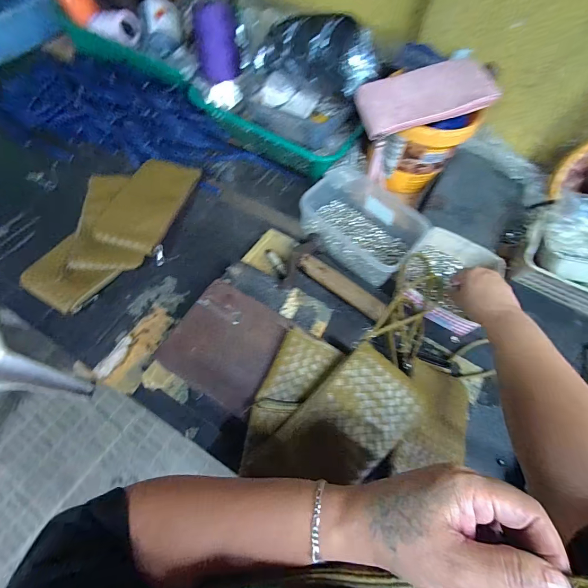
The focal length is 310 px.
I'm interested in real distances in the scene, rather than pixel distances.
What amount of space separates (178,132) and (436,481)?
0.69 m

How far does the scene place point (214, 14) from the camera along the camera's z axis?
0.55 metres

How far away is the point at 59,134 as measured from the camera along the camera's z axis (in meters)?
0.61

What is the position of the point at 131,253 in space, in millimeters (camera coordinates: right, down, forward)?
(-263, -65, 500)

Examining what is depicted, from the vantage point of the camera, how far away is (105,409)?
114.4cm

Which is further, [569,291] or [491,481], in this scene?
[569,291]

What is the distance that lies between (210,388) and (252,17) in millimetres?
638

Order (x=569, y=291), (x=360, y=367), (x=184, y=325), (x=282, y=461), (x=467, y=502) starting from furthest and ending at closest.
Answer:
(x=569, y=291)
(x=184, y=325)
(x=360, y=367)
(x=282, y=461)
(x=467, y=502)

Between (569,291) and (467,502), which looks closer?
(467,502)

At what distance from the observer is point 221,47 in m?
0.58

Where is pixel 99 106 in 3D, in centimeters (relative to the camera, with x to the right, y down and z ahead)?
(-37.5, -36.1, 59.0)

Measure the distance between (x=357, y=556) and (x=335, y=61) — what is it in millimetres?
634

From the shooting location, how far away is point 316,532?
0.19 metres

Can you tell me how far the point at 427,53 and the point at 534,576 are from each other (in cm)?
73.2

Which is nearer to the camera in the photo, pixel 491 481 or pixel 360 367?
pixel 491 481

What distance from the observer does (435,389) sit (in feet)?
1.33

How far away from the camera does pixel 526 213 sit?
605 millimetres

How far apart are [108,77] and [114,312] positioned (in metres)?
0.45

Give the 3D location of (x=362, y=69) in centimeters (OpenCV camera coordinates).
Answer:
(11.2, -36.9, 50.9)

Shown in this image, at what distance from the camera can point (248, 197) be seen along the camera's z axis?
59.6 cm

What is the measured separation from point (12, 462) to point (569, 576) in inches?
58.63

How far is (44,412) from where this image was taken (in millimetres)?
1127

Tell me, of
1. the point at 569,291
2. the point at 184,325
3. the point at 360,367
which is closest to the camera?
the point at 360,367
